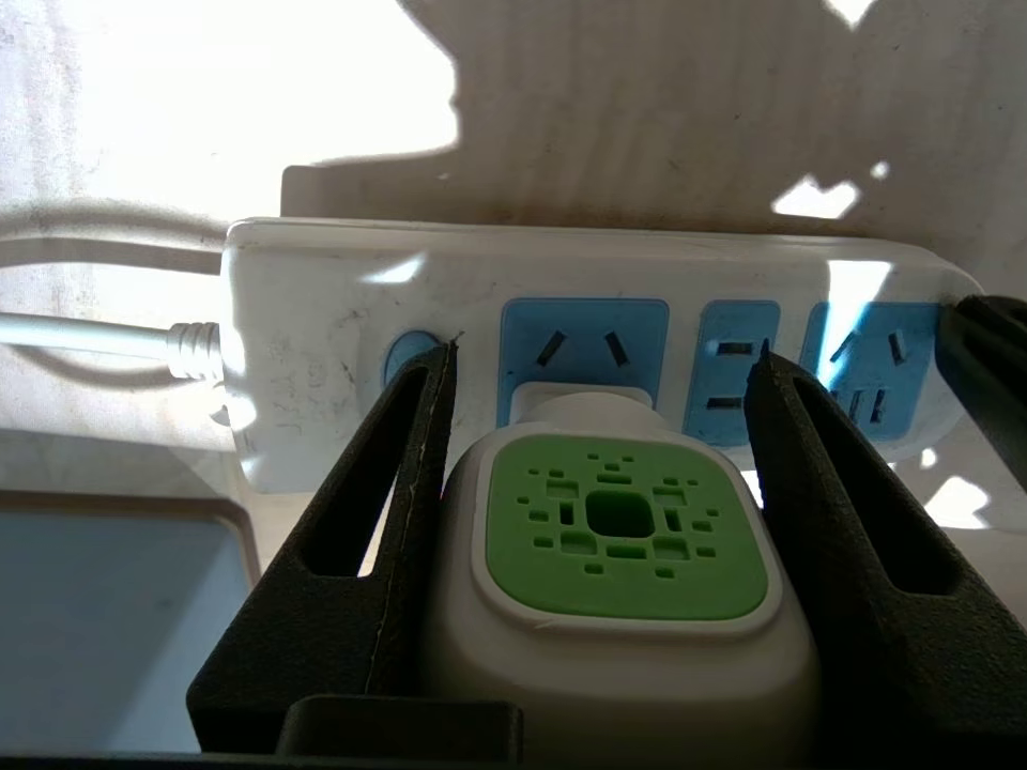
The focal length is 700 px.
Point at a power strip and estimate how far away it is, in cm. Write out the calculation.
Position in the image: (617, 308)
Edge pixels: (224, 355), (932, 355)
Size in pixels = 932 − 224 = 708 px
Real size ≈ 15.8 cm
Distance from the camera = focal length × real size ÷ size in pixels = 700 × 15.8 ÷ 708 = 15.6 cm
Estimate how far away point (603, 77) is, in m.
0.169
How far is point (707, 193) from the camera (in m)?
0.183
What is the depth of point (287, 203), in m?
0.181
